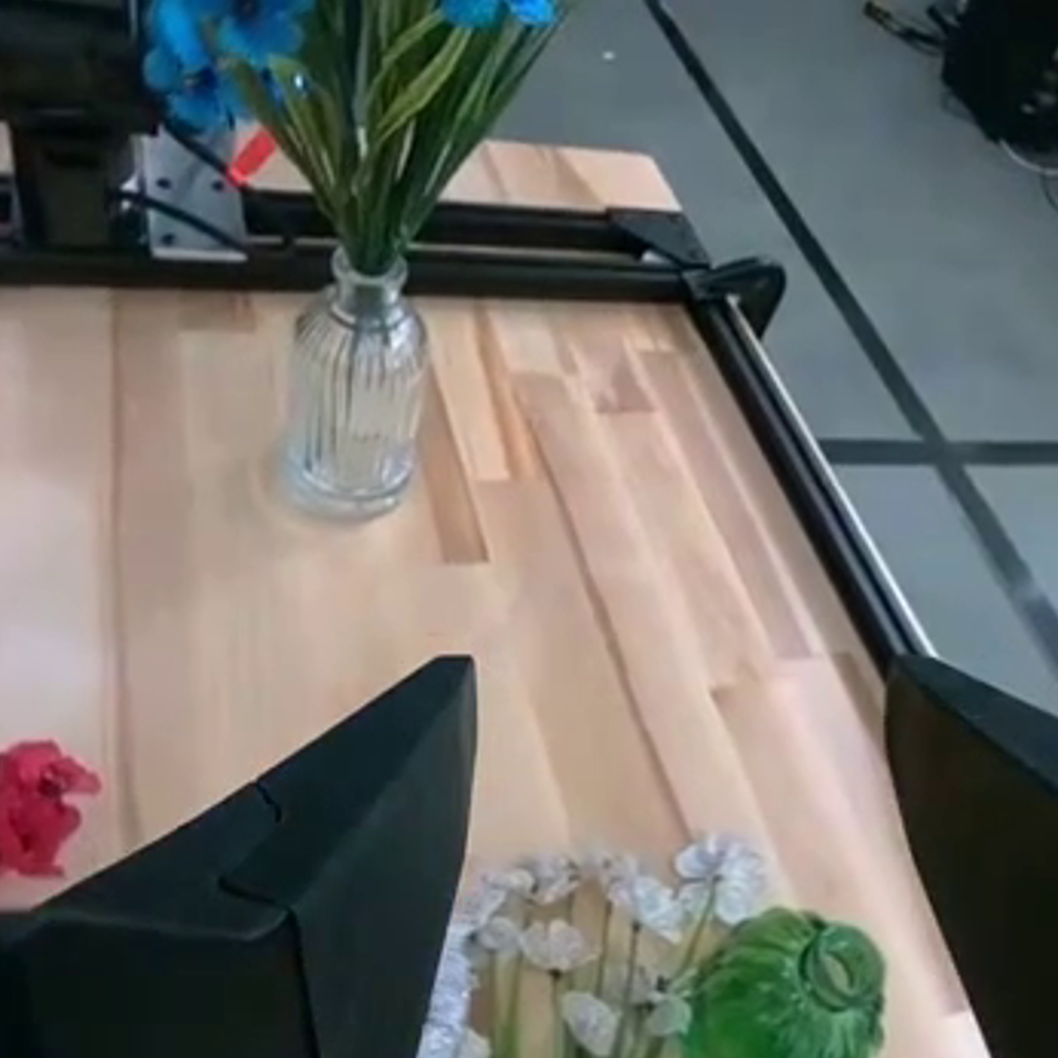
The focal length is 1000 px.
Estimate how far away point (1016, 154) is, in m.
3.16
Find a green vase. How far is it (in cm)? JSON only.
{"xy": [787, 1007], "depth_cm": 32.5}
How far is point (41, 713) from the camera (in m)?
0.38
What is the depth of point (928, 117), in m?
3.17
